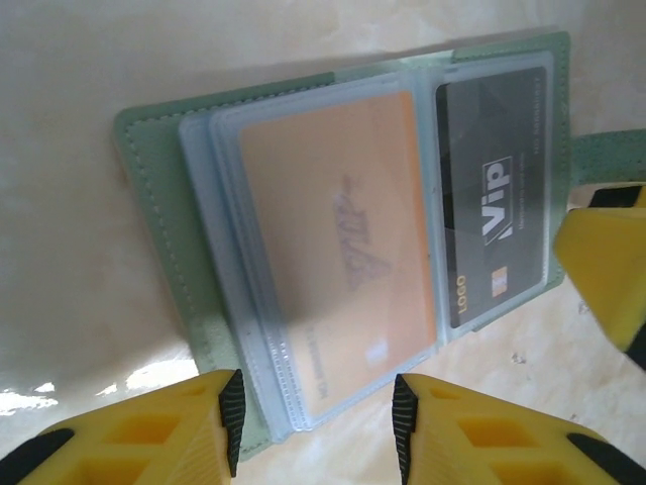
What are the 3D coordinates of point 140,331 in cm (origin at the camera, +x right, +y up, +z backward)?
(-4.5, -2.2, -10.1)

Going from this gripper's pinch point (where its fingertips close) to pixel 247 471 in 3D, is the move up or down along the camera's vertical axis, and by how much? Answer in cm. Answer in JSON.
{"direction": "down", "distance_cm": 3.8}

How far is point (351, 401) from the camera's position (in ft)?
0.422

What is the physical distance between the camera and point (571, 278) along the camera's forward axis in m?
0.118

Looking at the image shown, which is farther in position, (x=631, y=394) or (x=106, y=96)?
(x=631, y=394)

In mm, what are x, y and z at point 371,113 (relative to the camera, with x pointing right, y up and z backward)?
(16, 38, -113)

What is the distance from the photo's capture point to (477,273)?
0.489 feet

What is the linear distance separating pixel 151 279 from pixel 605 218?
122 millimetres

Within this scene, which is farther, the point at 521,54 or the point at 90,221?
the point at 521,54

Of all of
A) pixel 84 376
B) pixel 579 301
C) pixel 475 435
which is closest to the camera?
pixel 475 435

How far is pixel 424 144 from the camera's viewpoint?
124 millimetres

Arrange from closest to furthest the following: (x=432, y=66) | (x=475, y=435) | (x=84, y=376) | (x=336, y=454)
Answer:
(x=475, y=435), (x=84, y=376), (x=432, y=66), (x=336, y=454)

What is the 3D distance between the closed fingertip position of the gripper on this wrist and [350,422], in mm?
59

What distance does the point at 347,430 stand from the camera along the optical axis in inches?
5.66

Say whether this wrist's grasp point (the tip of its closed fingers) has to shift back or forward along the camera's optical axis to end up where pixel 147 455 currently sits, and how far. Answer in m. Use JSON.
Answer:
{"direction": "back", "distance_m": 0.035}

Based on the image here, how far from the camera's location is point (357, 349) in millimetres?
127

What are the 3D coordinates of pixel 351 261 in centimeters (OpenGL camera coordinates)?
(1.1, -0.5, -12.0)

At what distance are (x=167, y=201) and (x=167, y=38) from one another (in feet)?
0.121

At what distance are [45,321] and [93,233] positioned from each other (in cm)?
2.3

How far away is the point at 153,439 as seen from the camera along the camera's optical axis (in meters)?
0.073

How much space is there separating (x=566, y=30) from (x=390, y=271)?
119mm

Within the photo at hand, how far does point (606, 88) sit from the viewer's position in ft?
0.561

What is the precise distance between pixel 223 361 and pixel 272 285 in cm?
2.5

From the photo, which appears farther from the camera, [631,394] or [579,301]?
[631,394]

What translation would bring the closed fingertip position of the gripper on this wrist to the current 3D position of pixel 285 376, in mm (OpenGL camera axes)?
(-10, -4, -23)

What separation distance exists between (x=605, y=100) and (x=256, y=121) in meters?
0.163

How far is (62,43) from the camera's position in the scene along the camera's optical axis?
81 mm
